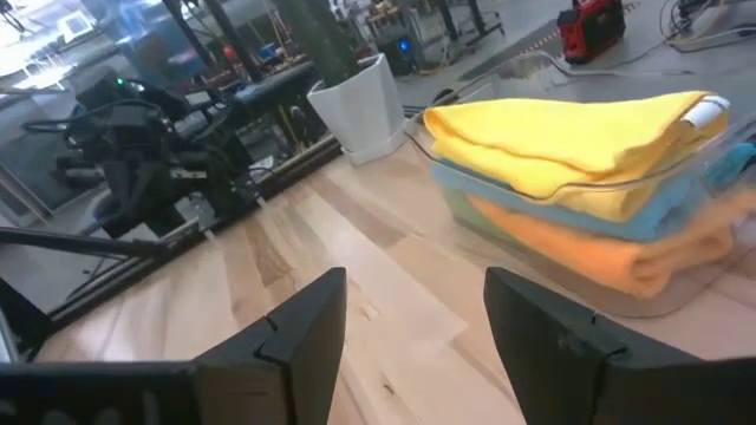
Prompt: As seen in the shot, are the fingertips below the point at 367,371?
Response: no

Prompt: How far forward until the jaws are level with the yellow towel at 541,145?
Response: approximately 16.9 centimeters

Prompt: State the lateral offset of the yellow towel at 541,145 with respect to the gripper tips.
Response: 10.3 centimeters right

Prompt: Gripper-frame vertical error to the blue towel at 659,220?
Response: 2.2 centimeters down

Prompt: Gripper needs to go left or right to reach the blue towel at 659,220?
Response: right

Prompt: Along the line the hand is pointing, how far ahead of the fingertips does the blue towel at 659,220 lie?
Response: approximately 10.1 centimeters

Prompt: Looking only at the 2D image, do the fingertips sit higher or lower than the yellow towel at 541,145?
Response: lower

